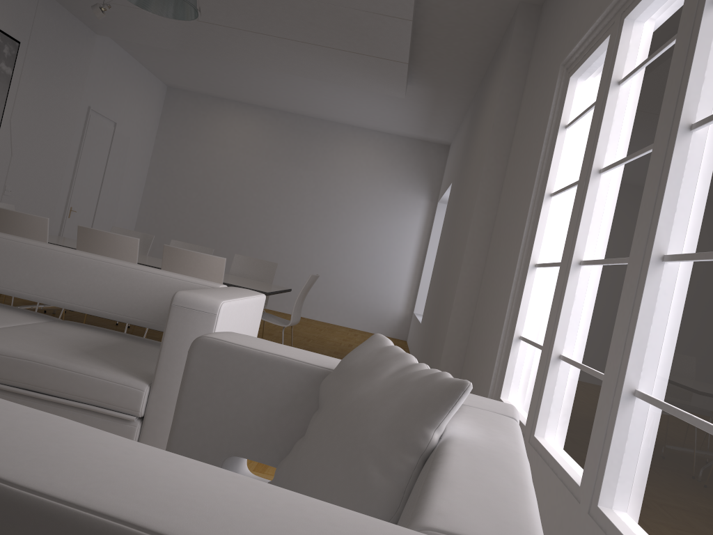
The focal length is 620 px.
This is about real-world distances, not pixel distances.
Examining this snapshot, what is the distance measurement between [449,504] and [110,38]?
955 cm

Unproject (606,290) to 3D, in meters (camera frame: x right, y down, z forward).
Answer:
(0.93, 0.13, 2.29)

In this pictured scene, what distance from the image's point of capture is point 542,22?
15.8 feet

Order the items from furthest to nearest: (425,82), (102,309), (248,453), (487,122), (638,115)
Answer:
(425,82), (487,122), (102,309), (638,115), (248,453)

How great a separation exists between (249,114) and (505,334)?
8.52 meters

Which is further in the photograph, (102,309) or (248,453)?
(102,309)

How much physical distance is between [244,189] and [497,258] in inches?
287

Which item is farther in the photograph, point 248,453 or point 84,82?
point 84,82

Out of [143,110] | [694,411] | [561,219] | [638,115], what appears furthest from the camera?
[143,110]

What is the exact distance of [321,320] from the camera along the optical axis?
1086cm

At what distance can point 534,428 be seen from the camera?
2.66 metres

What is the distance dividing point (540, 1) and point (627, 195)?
331 cm

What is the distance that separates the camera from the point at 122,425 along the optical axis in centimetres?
216

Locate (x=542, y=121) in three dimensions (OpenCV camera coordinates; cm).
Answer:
(119, -86, 397)

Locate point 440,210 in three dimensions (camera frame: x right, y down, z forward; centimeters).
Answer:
(144, -75, 1059)

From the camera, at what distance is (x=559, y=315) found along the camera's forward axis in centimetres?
266

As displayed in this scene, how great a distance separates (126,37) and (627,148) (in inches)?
288

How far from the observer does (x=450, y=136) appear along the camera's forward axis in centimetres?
1017

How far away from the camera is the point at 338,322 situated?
1084 centimetres

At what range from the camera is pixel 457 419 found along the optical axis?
3.70 ft

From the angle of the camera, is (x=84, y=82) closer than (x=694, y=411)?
No

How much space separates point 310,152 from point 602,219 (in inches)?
347

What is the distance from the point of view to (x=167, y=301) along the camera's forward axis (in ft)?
9.19
